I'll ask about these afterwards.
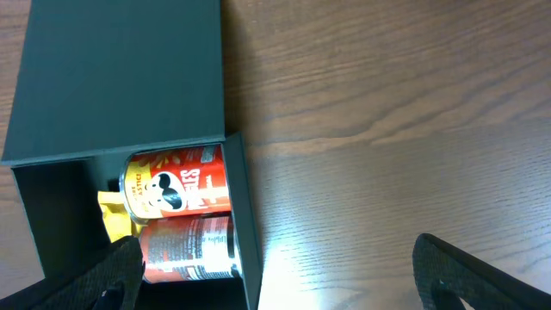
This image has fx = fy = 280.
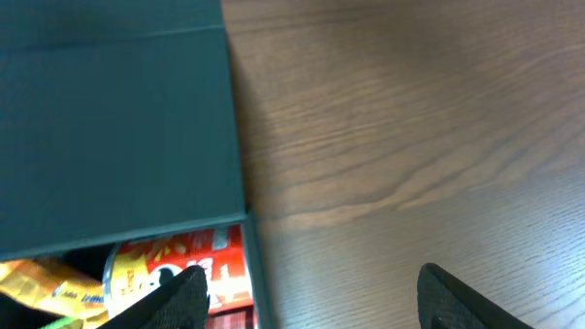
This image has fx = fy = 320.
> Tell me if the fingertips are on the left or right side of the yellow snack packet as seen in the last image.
Right
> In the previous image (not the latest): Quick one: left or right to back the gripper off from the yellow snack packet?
Right
